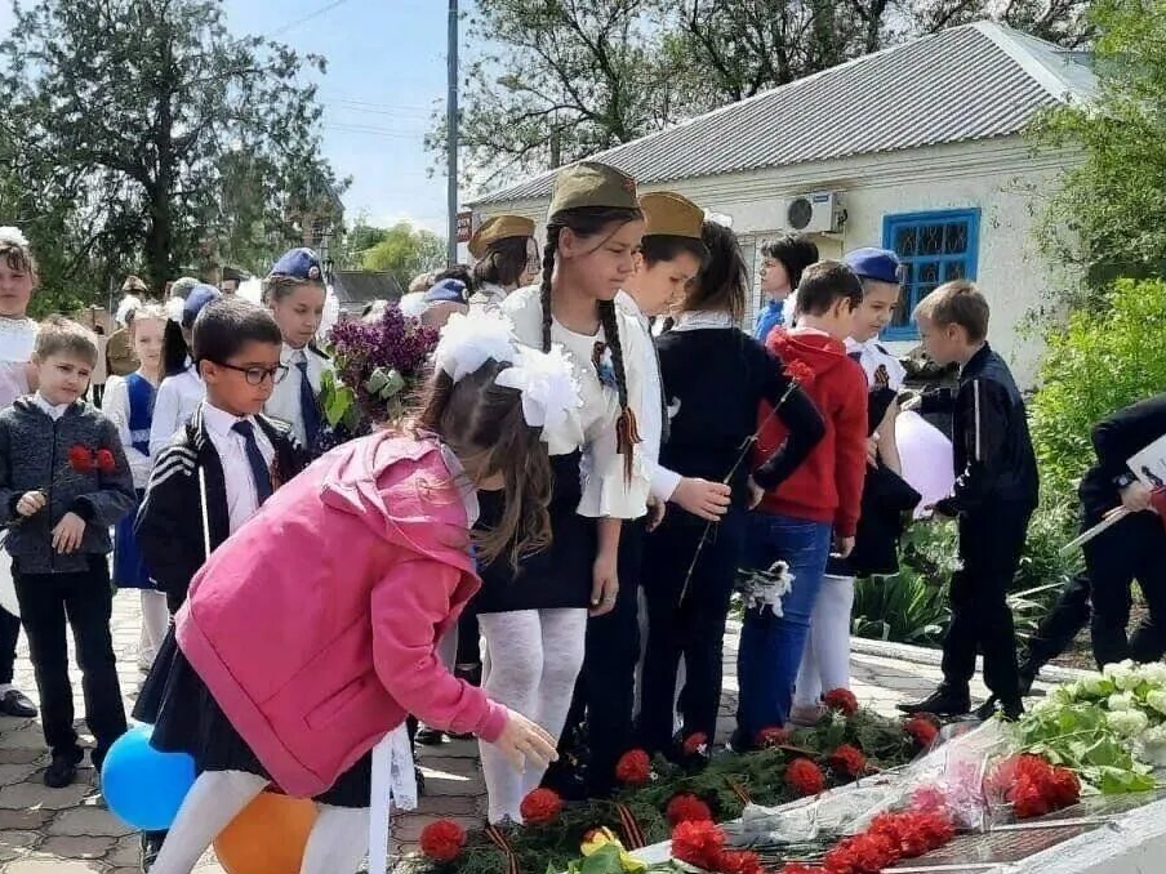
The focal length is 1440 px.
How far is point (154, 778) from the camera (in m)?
3.572
